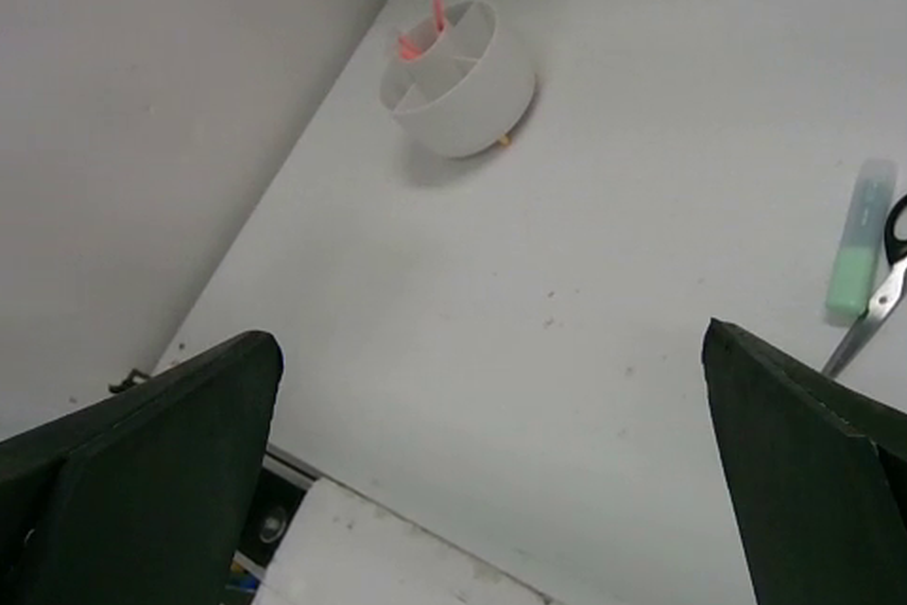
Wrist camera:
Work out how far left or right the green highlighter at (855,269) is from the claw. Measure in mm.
Roughly 221 millimeters to the right.
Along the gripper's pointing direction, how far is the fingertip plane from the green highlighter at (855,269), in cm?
Something like 20.8 centimeters.
